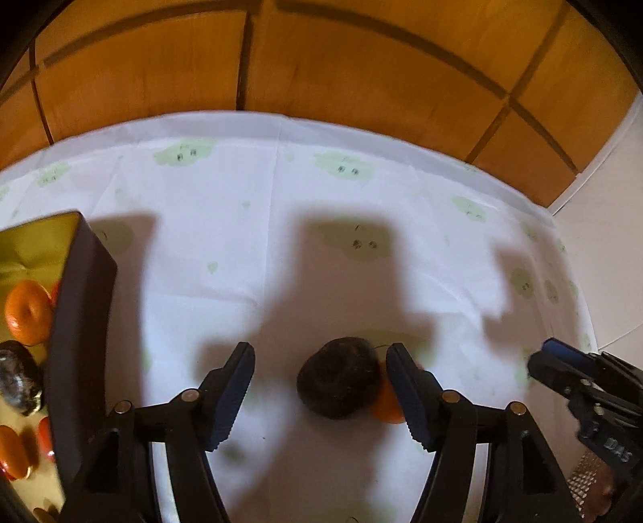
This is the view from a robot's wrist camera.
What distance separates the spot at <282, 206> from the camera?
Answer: It's roughly 19.3 cm from the lens.
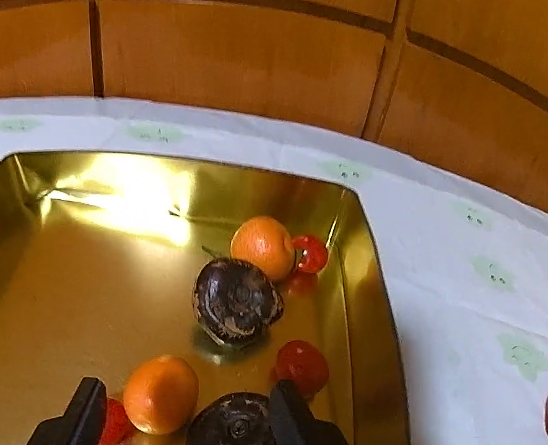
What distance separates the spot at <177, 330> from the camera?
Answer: It's roughly 21.3 cm from the lens.
